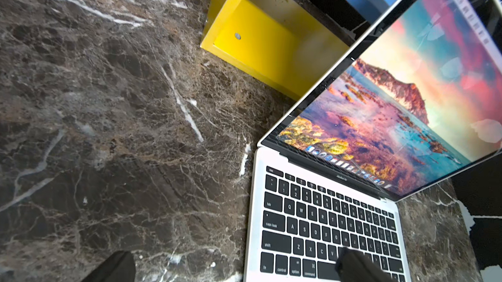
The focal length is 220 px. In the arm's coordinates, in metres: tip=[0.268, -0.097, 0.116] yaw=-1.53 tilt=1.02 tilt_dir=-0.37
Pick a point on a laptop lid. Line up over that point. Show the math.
Laptop lid: at (431, 96)
Where the gripper would land: (166, 251)
Offset right in the image ≈ 0.208 m
Offset up in the image ≈ 0.131 m
Image right, in the arm's axes = (cos(yaw), sin(yaw)) = (cos(-1.53), sin(-1.53)) = (0.041, -0.999)
Image up, in the arm's axes = (-sin(yaw), cos(yaw)) = (0.999, 0.041)
Move = offset right · image right + offset up · image up = 0.208 · (0.041, -0.999) + 0.131 · (0.999, 0.041) = (0.139, -0.202) m
New position = tip + move = (0.268, -0.097) + (0.139, -0.202) = (0.407, -0.299) m
Distance to move = √(0.139² + (-0.202)²) = 0.245 m
Already lined up (within 0.02 m)? 0.245 ≥ 0.02, so no
